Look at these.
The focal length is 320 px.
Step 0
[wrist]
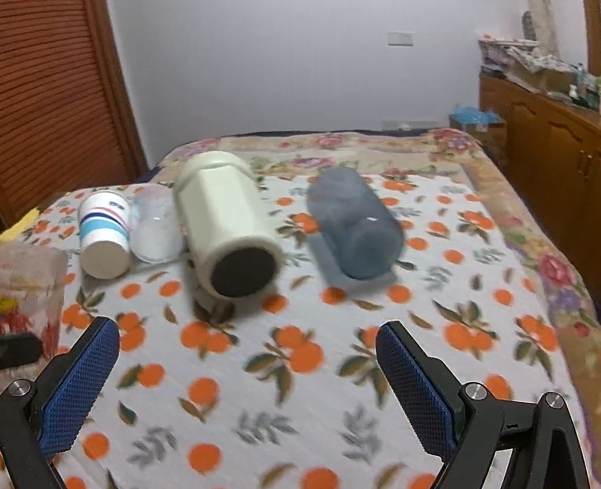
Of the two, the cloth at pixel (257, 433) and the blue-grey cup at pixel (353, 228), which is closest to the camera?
the cloth
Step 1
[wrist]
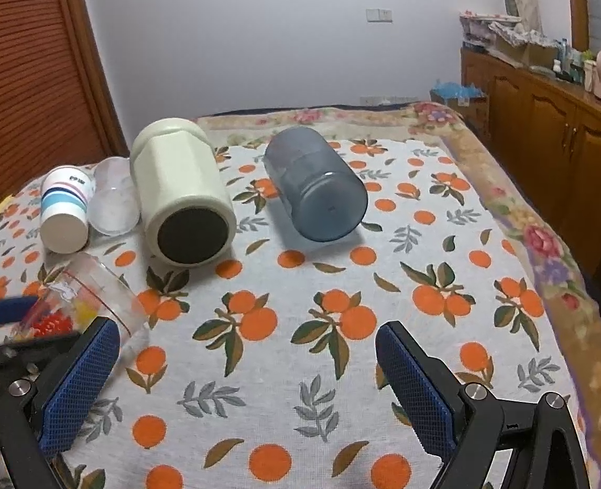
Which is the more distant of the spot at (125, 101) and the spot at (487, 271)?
the spot at (125, 101)
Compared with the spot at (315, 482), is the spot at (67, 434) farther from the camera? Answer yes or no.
no
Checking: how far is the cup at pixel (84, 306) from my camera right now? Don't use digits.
fourteen centimetres
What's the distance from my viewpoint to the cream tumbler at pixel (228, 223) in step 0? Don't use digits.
twenty-three centimetres
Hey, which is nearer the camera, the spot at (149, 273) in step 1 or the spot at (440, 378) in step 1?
the spot at (440, 378) in step 1
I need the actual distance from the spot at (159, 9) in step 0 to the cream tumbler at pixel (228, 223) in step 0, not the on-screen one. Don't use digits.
two hundred twenty-six centimetres
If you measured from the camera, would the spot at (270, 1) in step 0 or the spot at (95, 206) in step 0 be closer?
the spot at (95, 206) in step 0
